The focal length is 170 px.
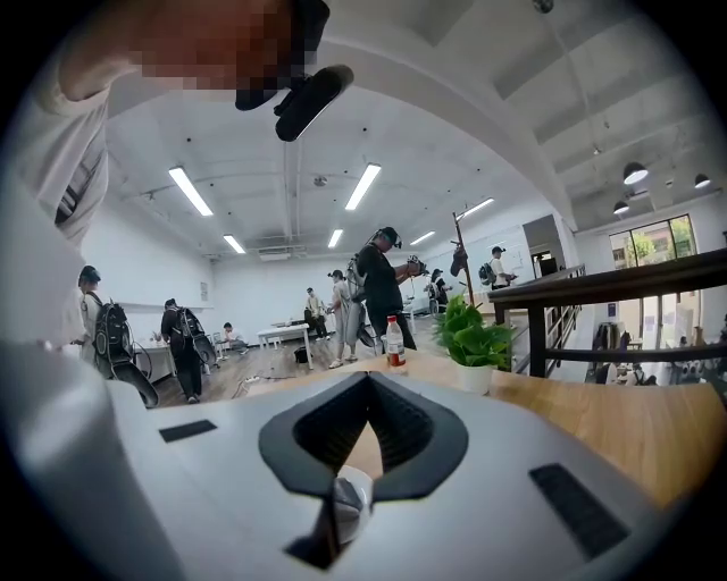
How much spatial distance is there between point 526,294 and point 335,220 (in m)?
5.35

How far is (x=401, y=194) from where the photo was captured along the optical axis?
4.19 m

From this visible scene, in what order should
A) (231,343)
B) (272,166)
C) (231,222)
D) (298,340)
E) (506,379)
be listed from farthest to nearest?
(298,340), (231,343), (231,222), (272,166), (506,379)

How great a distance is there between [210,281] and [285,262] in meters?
2.67

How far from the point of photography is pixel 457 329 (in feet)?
1.45

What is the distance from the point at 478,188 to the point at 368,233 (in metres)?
4.12

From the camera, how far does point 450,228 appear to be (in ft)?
19.29

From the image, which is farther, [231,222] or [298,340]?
[298,340]

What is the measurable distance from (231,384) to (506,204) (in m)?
7.86

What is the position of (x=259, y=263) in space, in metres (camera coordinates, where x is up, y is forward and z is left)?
(0.866, 5.293, 3.667)

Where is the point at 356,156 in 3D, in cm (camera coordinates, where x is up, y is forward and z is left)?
(247.3, 271.1, 19.3)

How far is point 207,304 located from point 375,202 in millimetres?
5983

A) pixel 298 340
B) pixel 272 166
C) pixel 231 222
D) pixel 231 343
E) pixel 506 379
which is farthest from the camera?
pixel 298 340

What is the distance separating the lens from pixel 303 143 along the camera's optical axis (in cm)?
218.4

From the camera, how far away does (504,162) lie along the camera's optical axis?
2.82 m

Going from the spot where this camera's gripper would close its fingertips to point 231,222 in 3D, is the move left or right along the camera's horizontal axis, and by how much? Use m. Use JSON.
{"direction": "left", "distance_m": 3.431}

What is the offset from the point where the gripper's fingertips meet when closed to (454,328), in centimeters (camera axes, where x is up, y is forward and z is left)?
(-5.8, 33.7, -25.5)

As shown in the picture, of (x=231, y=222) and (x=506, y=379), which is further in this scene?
(x=231, y=222)

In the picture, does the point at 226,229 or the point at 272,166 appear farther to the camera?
the point at 226,229

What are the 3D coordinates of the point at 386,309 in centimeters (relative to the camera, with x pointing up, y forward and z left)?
(-17.9, 149.6, -17.9)

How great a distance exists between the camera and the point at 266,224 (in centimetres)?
411.5

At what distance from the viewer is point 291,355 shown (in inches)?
151.56

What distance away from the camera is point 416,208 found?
4.98m

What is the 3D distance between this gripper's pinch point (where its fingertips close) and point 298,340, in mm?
5902

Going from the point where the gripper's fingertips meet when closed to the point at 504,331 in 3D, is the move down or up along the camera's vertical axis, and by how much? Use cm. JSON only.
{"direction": "down", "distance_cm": 6.5}

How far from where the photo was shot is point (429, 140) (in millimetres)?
2423

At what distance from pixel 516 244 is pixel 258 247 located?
303.52 inches
